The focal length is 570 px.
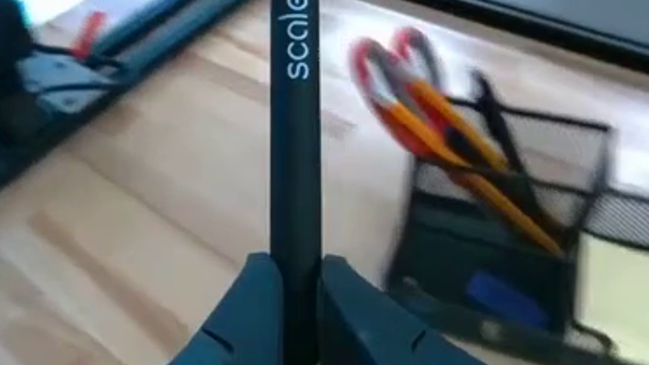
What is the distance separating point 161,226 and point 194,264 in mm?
47

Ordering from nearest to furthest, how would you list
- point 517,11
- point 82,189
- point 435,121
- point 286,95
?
1. point 286,95
2. point 435,121
3. point 82,189
4. point 517,11

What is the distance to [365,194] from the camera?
447mm

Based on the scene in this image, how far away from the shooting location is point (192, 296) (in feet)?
1.277

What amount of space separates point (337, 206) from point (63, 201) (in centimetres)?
22.4

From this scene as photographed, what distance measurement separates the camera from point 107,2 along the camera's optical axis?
643mm

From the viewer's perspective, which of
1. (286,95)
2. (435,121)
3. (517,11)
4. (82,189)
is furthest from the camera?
(517,11)

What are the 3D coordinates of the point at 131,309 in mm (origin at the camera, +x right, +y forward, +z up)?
(-134, 382, -89)

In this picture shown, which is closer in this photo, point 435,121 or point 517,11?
point 435,121

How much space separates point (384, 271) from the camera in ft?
1.315

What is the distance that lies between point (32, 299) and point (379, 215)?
261 millimetres

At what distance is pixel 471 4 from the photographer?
1.922ft

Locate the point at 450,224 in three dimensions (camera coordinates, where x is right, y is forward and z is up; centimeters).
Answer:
(8.8, 41.7, -3.0)

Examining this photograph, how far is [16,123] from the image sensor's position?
451 mm

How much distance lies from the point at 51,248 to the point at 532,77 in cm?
43.4

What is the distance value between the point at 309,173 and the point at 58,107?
45.2 centimetres

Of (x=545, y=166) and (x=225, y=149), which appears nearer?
(x=545, y=166)

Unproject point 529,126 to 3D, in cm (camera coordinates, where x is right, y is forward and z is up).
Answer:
(12.1, 35.8, 3.3)

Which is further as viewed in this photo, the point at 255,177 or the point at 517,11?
the point at 517,11

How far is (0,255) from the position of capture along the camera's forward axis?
0.413 m

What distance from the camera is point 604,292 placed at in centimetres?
38.4

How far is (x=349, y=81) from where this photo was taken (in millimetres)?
534

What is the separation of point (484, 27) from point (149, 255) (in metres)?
0.392
